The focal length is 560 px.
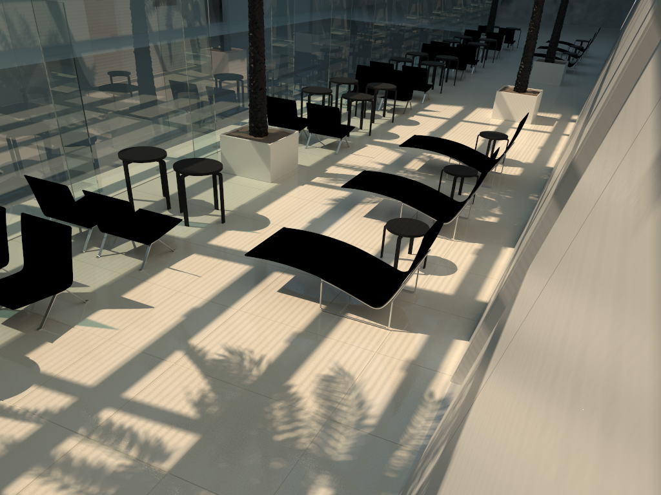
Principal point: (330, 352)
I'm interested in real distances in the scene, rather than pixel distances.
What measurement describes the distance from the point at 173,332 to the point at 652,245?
559 cm

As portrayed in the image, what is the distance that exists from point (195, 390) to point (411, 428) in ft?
6.46

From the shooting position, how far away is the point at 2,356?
5365 mm

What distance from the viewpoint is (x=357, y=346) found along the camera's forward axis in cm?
581

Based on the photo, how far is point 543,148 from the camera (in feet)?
40.5

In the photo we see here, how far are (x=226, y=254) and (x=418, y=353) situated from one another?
3059 mm

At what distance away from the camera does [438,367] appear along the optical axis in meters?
5.59

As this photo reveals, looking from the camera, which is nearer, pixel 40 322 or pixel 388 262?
pixel 40 322

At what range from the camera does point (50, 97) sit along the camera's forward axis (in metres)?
7.28

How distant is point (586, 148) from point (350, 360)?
9.06ft

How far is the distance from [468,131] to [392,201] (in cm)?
532

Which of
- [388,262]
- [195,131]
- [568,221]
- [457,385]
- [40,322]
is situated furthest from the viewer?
[195,131]

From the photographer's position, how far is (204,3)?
873 centimetres

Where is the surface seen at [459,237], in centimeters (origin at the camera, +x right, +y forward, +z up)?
(187, 819, 167)

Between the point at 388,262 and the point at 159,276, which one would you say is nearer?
the point at 159,276

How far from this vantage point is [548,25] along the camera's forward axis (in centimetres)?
3636

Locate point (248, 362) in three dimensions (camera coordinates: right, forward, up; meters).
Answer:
(-0.80, 5.49, -0.10)

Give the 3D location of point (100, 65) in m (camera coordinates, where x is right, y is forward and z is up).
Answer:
(-3.21, 7.84, 4.00)

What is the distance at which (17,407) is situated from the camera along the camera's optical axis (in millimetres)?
4801

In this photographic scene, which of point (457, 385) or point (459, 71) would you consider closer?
point (457, 385)

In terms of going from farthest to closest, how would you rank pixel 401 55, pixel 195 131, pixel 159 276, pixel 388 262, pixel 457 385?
pixel 401 55 → pixel 195 131 → pixel 388 262 → pixel 159 276 → pixel 457 385

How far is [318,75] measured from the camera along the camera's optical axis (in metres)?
13.7

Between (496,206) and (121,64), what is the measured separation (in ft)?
20.2
